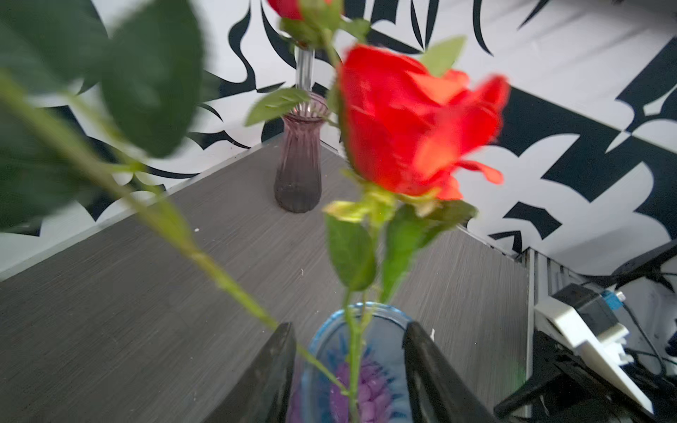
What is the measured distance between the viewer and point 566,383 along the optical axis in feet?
0.78

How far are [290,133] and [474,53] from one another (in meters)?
0.39

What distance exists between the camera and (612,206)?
0.47m

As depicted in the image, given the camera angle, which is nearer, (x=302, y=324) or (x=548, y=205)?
(x=302, y=324)

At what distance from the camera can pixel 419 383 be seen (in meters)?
0.08

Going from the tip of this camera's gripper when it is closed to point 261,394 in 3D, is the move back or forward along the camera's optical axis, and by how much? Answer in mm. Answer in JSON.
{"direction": "back", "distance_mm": 32}

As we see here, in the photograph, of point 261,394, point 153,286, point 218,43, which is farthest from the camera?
point 218,43

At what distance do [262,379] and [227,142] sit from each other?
62.0 cm

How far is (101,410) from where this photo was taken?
272 mm

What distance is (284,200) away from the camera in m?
0.50

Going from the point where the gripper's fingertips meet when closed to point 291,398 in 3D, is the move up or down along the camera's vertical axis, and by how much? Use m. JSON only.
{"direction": "down", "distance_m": 0.187}

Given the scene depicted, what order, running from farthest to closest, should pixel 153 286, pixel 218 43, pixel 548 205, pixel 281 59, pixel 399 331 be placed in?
pixel 281 59 → pixel 548 205 → pixel 218 43 → pixel 153 286 → pixel 399 331

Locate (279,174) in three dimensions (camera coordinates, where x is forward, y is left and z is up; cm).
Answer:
(48.1, 13.8, 5.3)

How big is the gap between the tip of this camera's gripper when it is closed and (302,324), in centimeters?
31.6

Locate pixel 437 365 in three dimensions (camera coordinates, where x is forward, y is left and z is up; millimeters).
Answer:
(69, -27, -45)

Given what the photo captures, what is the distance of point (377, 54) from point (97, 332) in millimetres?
465

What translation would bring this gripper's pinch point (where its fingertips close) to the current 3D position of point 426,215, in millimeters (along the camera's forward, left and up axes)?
(14, -37, 45)

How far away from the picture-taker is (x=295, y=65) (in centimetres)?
66.1

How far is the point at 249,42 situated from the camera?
52.2 centimetres

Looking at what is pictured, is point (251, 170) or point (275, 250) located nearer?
point (275, 250)

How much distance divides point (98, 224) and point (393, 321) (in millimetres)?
528

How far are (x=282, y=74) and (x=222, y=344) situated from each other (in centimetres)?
59.6

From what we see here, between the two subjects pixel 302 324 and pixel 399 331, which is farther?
pixel 302 324

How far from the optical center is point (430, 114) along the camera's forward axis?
0.08 m

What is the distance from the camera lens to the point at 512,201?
56.1 centimetres

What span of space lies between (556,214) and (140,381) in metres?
0.78

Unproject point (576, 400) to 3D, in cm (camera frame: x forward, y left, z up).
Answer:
(22.6, -21.9, -17.8)
